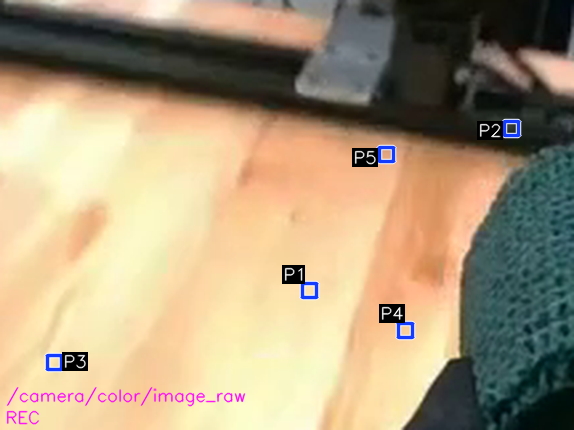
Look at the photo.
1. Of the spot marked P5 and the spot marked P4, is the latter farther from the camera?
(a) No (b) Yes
(a)
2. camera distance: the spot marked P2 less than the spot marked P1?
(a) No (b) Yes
(a)
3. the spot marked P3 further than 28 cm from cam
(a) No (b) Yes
(b)
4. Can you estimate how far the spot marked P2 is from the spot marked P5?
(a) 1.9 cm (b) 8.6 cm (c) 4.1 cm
(b)
